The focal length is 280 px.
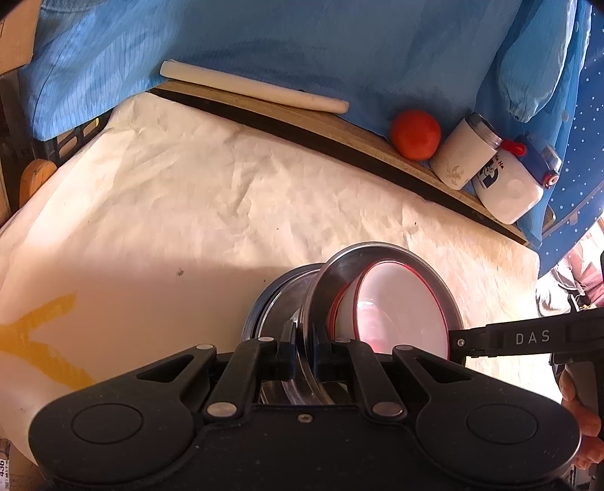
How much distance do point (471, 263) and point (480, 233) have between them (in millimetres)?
68

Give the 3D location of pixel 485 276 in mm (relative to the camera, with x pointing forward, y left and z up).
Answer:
(384, -290, -25)

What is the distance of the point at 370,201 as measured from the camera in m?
0.359

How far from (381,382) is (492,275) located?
17.12 inches

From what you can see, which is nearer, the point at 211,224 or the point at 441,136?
the point at 211,224

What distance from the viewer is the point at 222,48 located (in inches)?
10.11

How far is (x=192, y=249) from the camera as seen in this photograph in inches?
8.68

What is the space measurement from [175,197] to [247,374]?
0.717ft

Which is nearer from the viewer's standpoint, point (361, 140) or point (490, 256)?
point (361, 140)

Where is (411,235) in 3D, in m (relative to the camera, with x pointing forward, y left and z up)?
(0.355, -0.142, 0.034)

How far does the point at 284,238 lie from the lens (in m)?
0.268

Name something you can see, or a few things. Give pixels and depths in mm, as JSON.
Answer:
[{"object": "steel plate", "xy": [342, 270], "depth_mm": 158}, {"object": "paper-covered worktop", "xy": [211, 189], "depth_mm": 268}]

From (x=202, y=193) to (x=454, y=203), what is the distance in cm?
36.5

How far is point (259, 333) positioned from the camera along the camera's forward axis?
0.178 meters

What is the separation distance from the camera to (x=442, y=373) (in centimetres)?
7.7

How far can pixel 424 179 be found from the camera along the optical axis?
0.354 metres

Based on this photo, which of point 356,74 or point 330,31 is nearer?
point 330,31

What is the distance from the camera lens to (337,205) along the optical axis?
0.332 metres
